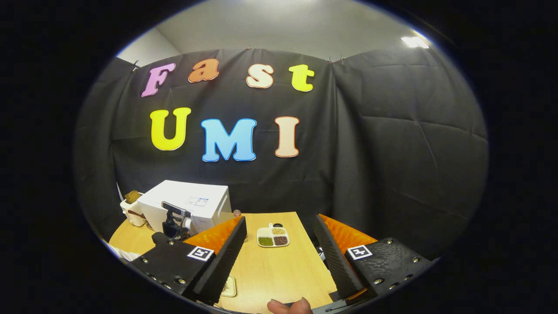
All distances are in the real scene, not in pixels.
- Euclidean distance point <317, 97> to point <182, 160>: 102.5 centimetres
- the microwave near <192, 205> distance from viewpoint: 43.2 centimetres
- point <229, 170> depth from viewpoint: 79.1 centimetres
